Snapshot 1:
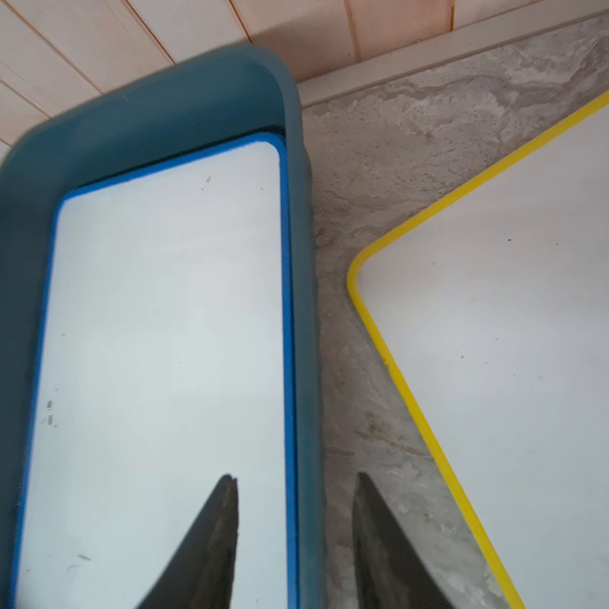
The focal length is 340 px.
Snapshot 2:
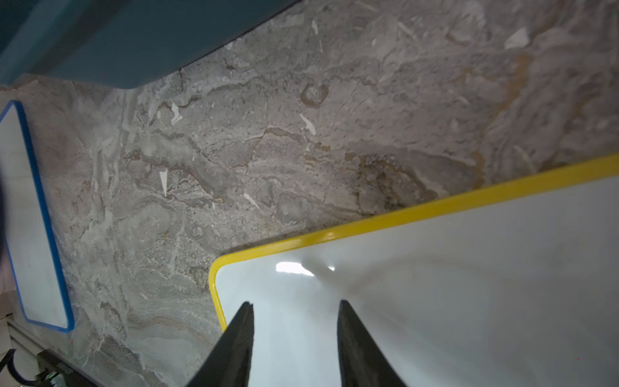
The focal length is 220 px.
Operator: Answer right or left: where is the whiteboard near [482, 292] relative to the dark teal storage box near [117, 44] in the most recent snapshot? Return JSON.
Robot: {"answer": "right"}
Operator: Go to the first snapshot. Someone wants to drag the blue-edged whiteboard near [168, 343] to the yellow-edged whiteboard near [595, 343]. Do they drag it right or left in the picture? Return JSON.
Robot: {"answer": "right"}
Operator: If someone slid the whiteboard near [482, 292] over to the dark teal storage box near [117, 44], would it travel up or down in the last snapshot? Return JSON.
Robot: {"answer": "up"}
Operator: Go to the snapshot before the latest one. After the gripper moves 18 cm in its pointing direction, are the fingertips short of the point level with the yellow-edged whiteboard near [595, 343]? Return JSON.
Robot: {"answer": false}
